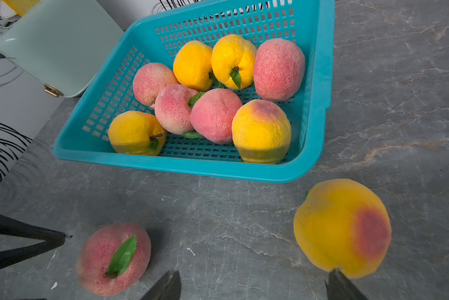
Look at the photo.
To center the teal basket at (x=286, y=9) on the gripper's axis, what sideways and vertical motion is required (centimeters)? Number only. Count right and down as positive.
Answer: (4.4, -12.5)
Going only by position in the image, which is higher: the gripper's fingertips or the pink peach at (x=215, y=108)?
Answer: the pink peach at (x=215, y=108)
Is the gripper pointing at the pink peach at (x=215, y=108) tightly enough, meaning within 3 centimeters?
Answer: nope
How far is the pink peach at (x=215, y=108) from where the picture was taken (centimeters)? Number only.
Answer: 25.6
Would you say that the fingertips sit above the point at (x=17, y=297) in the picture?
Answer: yep
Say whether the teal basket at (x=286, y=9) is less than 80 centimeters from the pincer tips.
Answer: yep
